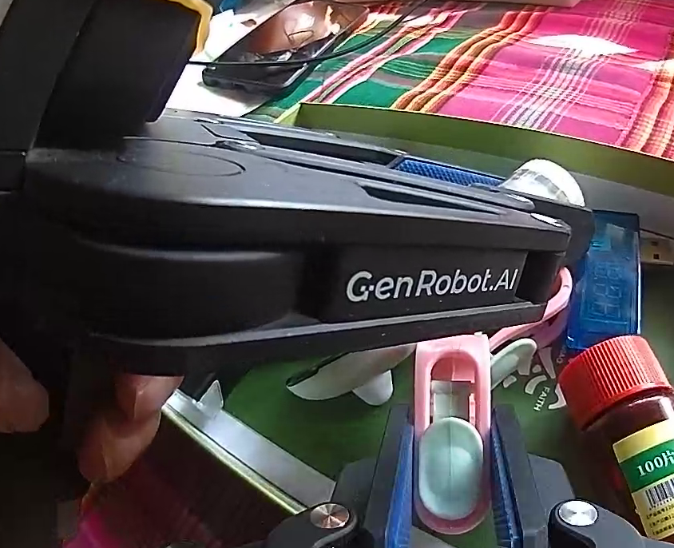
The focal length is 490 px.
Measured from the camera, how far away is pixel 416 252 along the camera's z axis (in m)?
0.06

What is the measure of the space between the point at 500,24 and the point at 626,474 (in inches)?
13.30

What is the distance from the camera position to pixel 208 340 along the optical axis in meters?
0.05

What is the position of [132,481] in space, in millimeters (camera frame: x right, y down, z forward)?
(-83, 76, 166)

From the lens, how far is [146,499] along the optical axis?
15.9cm

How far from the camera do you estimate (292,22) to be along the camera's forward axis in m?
0.39

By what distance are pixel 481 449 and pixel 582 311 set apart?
0.06 m

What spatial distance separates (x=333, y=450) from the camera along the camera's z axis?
0.15m

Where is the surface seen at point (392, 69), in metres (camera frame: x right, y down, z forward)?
(0.032, -0.135, 0.303)

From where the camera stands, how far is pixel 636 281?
12.9cm

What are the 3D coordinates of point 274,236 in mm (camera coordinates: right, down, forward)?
(-6, -4, 48)

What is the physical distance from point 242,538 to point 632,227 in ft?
0.54

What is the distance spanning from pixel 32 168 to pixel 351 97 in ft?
0.87

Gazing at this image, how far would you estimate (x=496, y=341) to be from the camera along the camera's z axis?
13.2 centimetres

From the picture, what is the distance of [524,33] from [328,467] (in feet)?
1.02

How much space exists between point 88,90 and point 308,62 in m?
0.32

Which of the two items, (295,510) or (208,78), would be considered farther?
(208,78)

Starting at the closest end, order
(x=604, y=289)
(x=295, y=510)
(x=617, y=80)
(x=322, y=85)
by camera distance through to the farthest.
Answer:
1. (x=295, y=510)
2. (x=604, y=289)
3. (x=617, y=80)
4. (x=322, y=85)

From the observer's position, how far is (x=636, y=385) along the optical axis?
9.7 centimetres

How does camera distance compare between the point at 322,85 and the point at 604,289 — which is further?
the point at 322,85

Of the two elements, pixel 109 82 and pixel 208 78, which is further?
pixel 208 78

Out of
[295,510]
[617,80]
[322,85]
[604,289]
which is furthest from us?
[322,85]

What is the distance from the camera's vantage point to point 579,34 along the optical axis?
284 mm
